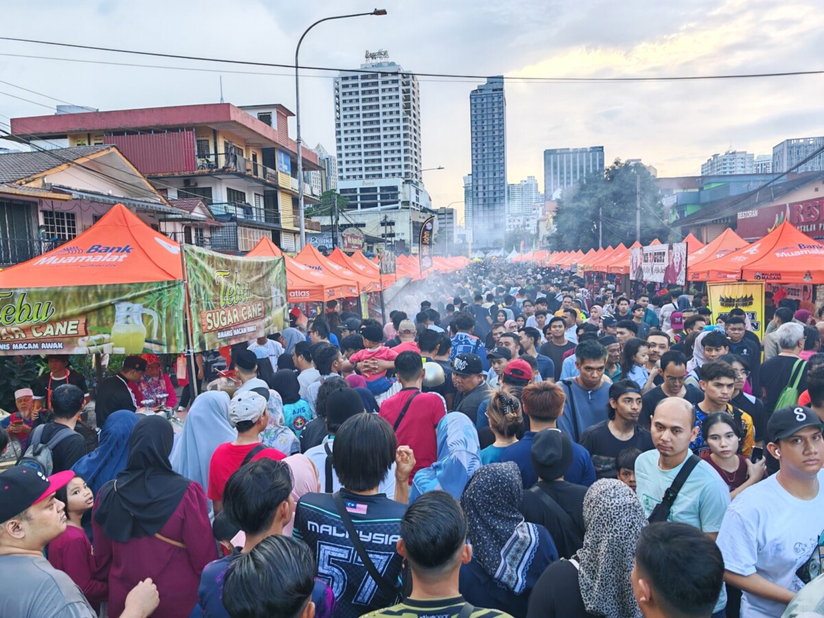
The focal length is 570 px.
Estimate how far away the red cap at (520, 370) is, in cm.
342.0
